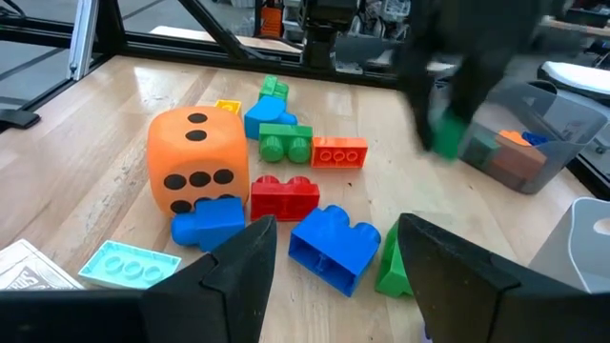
The direct distance between the orange brick at (x=339, y=151) and the surface at (x=133, y=218) works out to 221mm.
The direct distance between the orange die at (x=195, y=156) and the red brick at (x=284, y=198) works out to 88mm.
The direct distance between the surface at (x=387, y=89) and the surface at (x=483, y=188) works out to 272mm.
The direct distance between the surface at (x=32, y=156) and the surface at (x=141, y=171) works out to 116mm.
The direct distance between the surface at (x=437, y=132) and the surface at (x=335, y=315) works out to 171mm.
Looking through the camera, the orange die at (x=195, y=156) is about 241mm away.
Looking through the camera, the red brick at (x=284, y=198) is about 286mm away.
The range from the camera to the orange brick at (x=339, y=151) is 357mm.
